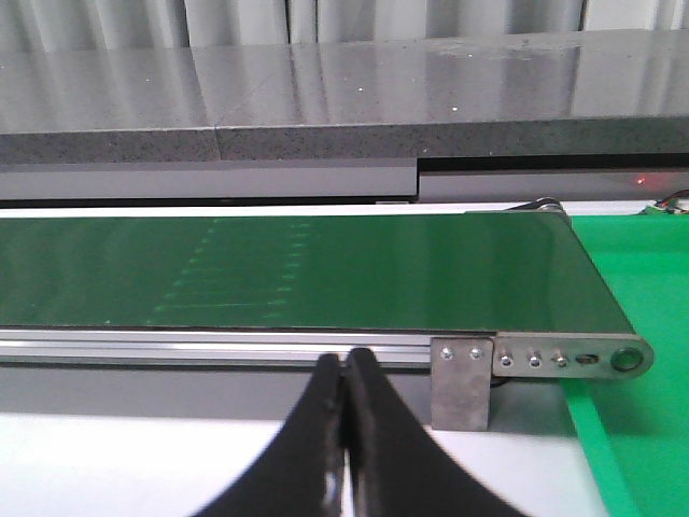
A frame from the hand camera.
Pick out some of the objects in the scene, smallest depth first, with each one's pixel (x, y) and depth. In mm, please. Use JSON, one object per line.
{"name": "bright green mat", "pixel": [634, 434], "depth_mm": 311}
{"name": "green conveyor belt", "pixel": [506, 270], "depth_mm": 347}

